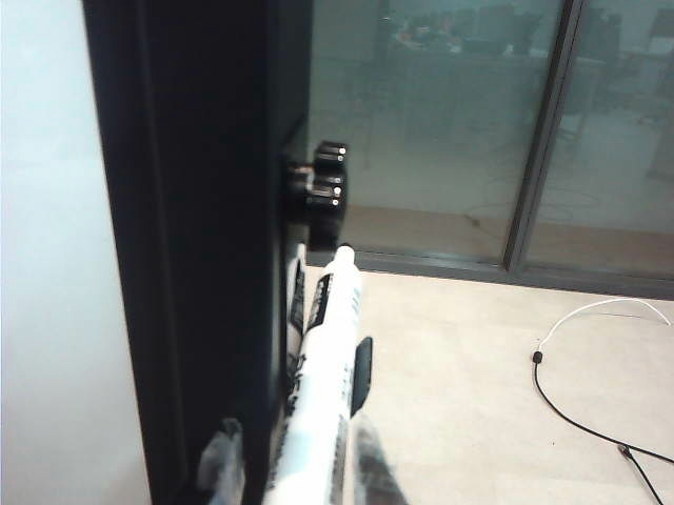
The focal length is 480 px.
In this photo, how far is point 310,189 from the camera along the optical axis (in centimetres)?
8.8

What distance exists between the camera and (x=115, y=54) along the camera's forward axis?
0.243 ft

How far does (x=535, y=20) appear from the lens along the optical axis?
1549 millimetres

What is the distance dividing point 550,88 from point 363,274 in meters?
0.949

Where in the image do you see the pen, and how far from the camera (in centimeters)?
[321,390], 10.8 centimeters

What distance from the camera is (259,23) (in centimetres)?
6.7

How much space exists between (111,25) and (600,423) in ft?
5.007

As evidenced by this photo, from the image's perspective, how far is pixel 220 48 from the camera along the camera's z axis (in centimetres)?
6.9

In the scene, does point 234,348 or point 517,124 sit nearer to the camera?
point 234,348

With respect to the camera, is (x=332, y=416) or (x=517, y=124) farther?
(x=517, y=124)

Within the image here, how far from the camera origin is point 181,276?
0.286ft

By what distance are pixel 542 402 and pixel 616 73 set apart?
3.590ft

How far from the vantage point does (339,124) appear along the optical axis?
5.672ft

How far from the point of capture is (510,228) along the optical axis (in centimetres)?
187.3

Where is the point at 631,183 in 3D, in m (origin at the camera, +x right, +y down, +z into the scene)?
(1.055, -0.247, 1.763)

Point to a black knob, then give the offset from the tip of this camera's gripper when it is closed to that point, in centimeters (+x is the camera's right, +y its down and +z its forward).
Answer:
(317, 189), offset (0.4, -4.8, -0.7)

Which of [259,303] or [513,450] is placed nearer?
[259,303]

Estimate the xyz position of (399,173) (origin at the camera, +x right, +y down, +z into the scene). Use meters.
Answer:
(0.213, -0.294, 1.802)

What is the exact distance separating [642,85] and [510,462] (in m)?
1.296
